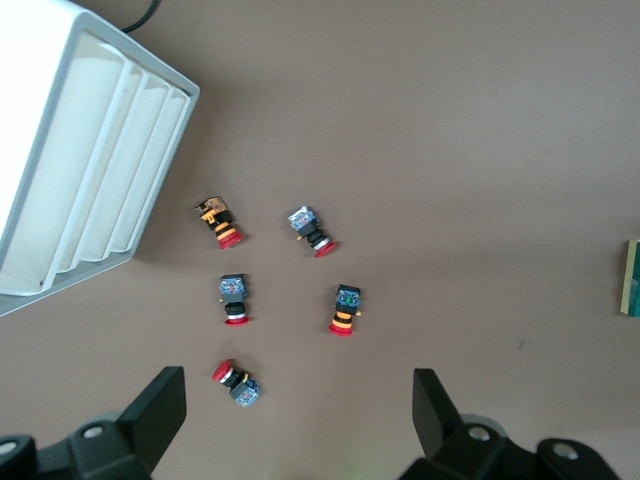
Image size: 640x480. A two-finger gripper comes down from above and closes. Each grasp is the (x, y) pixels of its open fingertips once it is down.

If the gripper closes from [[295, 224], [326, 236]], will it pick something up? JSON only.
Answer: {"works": false, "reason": "too_narrow"}

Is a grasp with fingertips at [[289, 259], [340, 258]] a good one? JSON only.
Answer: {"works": false, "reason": "slips"}

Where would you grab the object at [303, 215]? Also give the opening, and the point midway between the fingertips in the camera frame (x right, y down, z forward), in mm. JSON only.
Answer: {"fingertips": [[298, 241], [325, 222]], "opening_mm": 53, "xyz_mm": [-17, -19, 601]}

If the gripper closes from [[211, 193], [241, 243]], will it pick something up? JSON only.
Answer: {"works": true}

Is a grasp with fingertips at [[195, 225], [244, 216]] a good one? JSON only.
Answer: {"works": true}

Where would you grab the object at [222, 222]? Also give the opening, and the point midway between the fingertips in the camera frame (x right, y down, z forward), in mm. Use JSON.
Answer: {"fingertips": [[207, 229], [234, 213]], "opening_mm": 49, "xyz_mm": [-157, -35, 594]}

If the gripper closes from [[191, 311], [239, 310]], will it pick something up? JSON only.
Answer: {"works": false, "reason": "finger_hits_object"}

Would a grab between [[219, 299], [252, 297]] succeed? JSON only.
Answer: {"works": true}

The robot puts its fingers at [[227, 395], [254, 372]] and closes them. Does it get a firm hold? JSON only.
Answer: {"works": true}

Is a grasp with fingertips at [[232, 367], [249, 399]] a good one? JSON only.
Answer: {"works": false, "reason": "too_narrow"}

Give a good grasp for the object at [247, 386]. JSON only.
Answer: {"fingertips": [[226, 391], [250, 370]]}

